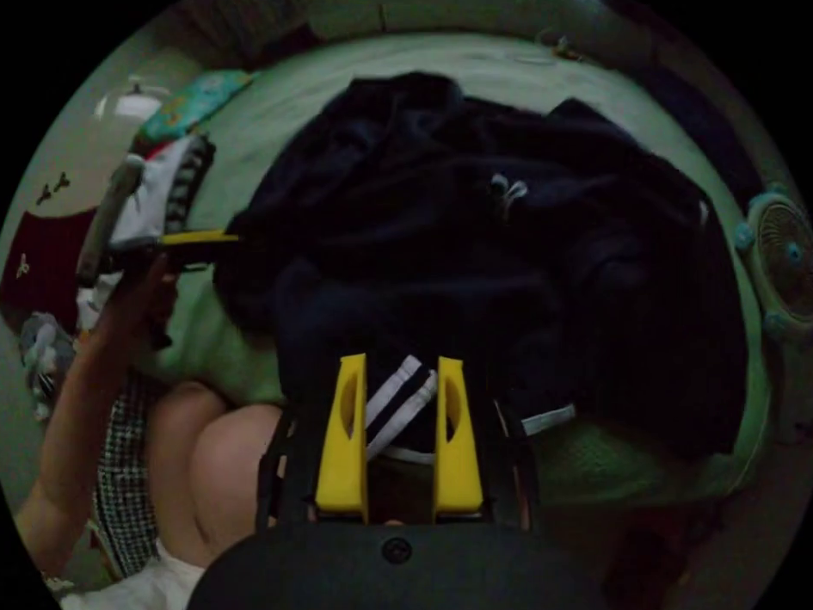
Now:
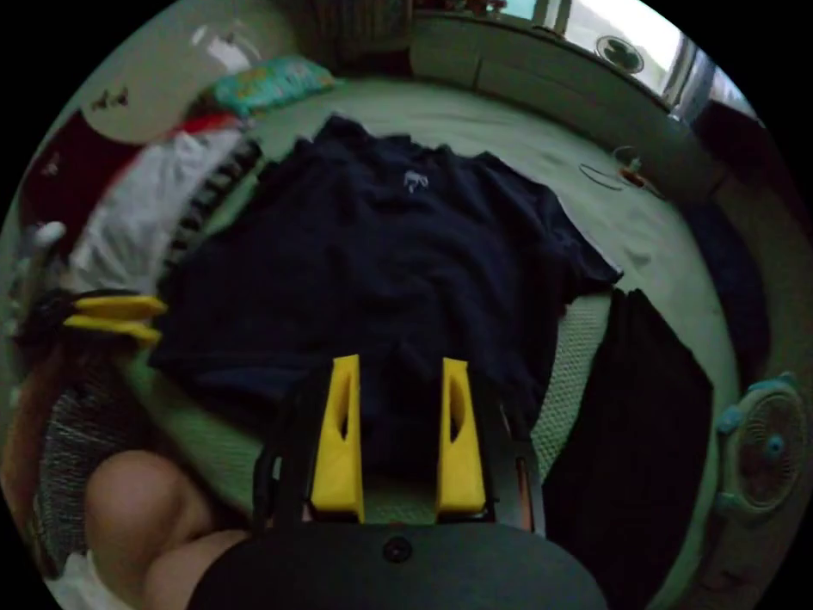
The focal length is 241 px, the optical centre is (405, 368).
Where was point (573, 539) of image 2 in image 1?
[606, 313]
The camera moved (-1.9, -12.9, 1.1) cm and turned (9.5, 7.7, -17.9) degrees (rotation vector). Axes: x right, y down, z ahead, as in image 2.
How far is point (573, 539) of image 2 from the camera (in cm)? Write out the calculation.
Match in image 1: (606, 313)
Lens distortion: too large to triangulate
Estimated depth: about 15.9 cm
